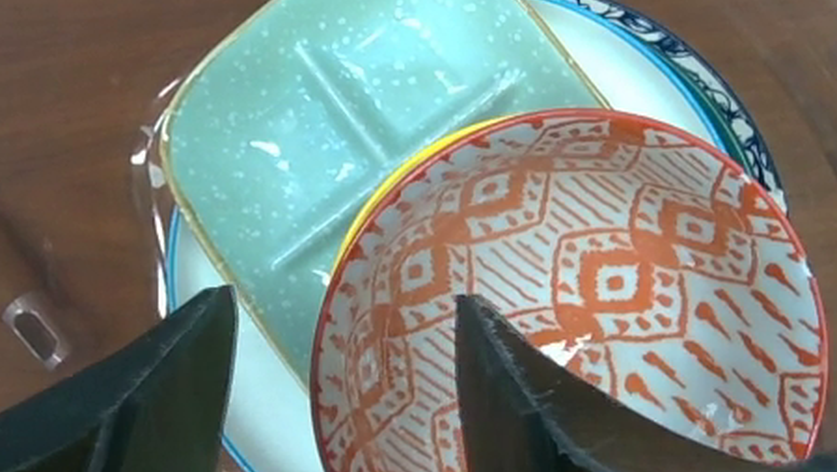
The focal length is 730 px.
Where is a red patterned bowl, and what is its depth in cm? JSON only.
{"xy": [621, 239], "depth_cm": 19.6}
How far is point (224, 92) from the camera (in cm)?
25.5
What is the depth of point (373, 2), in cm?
25.6
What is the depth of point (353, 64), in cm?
26.0
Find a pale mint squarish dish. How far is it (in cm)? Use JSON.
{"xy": [401, 43], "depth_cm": 25.8}
